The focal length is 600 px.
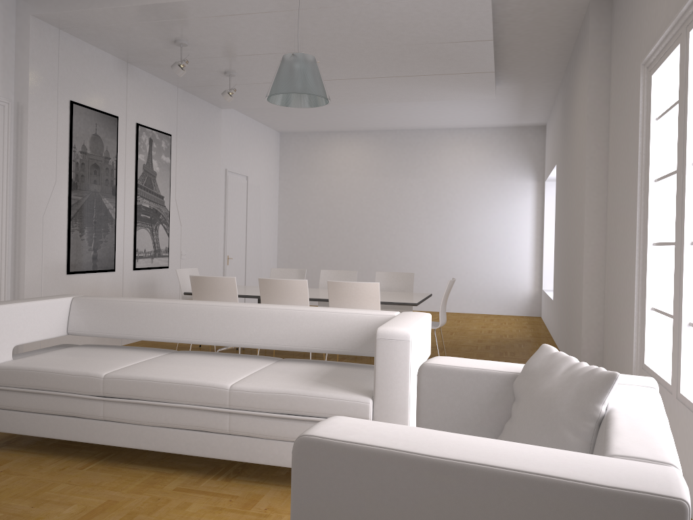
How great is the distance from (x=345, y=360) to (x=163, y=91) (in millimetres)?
4224

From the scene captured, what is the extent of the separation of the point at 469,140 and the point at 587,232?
622 cm

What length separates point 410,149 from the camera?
1162 cm

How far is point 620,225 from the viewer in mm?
4720

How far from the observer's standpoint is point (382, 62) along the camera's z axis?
6814 mm

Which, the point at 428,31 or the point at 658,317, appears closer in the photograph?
the point at 658,317

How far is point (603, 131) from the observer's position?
5377mm

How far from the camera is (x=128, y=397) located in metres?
3.23

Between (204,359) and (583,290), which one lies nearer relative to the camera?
(204,359)

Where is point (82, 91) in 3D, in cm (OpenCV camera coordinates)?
(-277, -163, 630)

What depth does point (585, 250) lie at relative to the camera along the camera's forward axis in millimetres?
5414

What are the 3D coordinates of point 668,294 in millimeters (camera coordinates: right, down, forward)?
(1871, 271, 3481)

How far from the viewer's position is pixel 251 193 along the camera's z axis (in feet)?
36.0

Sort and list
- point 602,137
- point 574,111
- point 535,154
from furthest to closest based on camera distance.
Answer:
point 535,154 → point 574,111 → point 602,137

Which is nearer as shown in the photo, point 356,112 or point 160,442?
point 160,442

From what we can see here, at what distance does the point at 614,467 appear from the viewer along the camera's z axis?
3.76 feet

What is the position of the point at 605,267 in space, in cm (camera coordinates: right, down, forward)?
(231, 18, 536)

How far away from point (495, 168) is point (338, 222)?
3.19m

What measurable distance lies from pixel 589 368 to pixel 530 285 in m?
9.72

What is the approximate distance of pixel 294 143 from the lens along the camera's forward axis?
1221 centimetres

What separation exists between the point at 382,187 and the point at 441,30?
6.06m

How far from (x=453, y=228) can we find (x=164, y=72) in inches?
242

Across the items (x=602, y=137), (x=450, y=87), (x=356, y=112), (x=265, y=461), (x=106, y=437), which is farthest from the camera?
(x=356, y=112)
